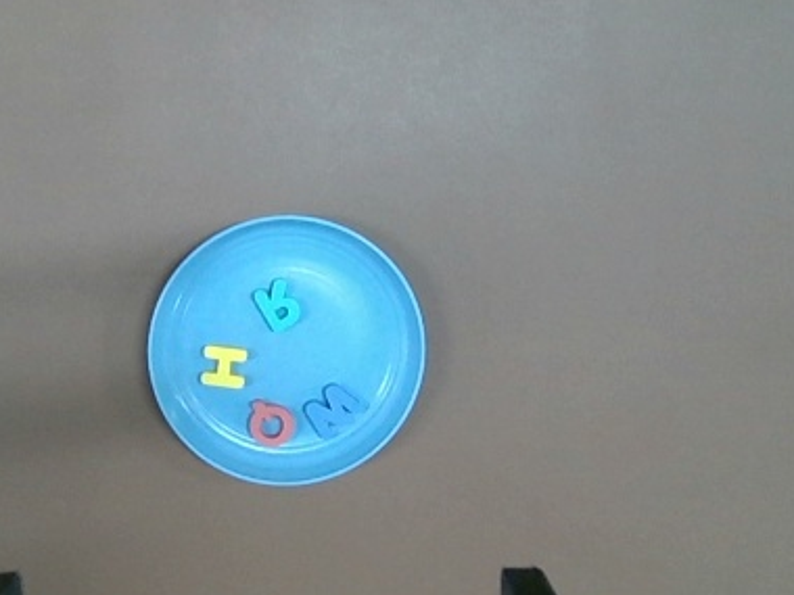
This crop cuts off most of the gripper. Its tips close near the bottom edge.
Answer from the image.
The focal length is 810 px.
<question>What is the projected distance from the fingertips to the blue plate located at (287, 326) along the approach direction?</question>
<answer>About 42.7 centimetres.</answer>
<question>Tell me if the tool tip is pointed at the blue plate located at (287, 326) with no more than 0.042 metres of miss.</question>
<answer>Yes</answer>
